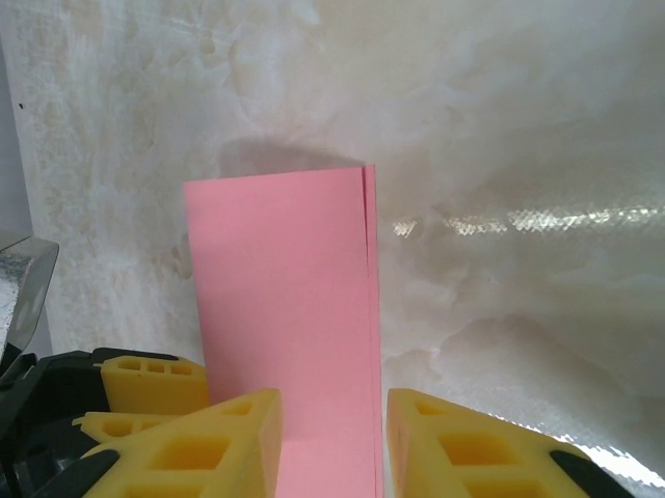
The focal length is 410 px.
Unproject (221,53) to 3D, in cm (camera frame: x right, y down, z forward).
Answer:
(-4.9, -8.9, 18.0)

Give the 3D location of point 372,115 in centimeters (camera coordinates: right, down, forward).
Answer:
(1.2, -4.2, 12.6)

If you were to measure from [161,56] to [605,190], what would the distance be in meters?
0.226

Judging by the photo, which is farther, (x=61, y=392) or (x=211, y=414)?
(x=61, y=392)

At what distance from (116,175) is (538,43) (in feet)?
0.963

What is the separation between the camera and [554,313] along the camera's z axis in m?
0.095

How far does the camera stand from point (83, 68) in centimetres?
32.3

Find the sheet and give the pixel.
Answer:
(282, 281)

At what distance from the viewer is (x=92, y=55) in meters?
0.302

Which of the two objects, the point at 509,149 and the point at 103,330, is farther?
the point at 103,330

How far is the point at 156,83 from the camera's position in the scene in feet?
0.760

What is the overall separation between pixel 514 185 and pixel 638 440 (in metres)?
0.061

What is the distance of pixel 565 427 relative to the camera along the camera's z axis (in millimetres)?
96

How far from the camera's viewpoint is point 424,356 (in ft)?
0.403

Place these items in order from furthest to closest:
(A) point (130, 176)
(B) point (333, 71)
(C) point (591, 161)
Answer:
(A) point (130, 176)
(B) point (333, 71)
(C) point (591, 161)

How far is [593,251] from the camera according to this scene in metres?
0.087

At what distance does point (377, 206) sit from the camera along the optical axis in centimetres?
12.8

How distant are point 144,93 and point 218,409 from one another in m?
0.229
